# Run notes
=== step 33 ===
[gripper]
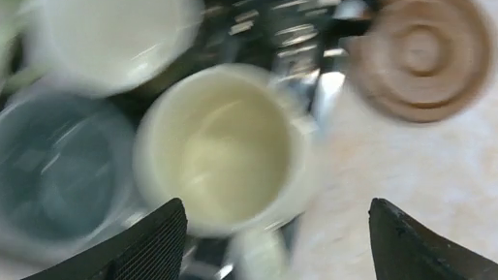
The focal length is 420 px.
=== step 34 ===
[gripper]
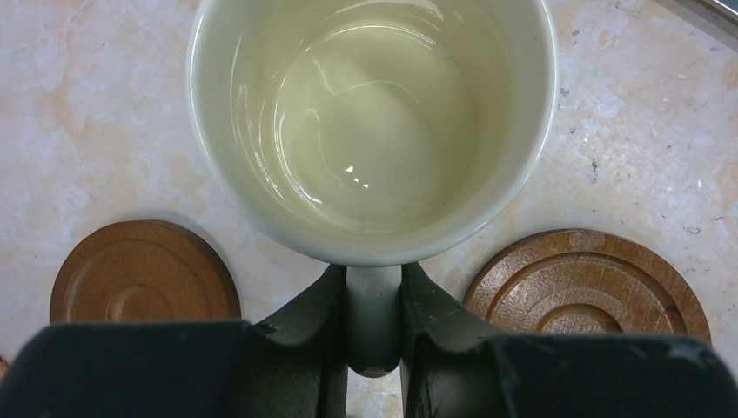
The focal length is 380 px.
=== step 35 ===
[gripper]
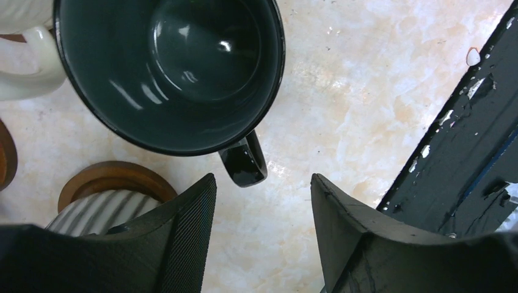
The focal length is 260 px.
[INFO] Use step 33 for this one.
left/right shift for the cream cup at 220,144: 0.044 m left
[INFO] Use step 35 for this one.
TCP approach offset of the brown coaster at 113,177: 0.040 m
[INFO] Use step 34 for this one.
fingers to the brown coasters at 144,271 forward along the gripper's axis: 0.023 m
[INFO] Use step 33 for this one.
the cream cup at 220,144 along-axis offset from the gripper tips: 0.131 m
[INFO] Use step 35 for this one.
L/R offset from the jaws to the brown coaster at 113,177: 0.126 m left
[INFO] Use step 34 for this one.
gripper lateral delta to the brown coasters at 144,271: 0.126 m left
